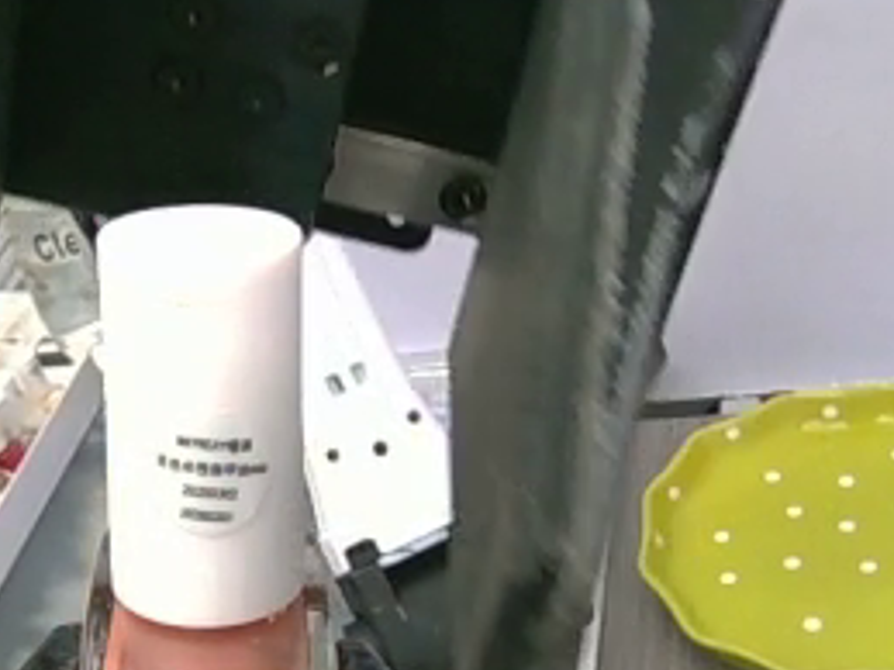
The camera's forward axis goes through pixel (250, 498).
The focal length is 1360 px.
Locate the small polish bottle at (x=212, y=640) in 3D relative to the camera. Output x, y, z in centimetres, where the axes are x right, y down, z forward. -> -0.3, 1.1, 10.7
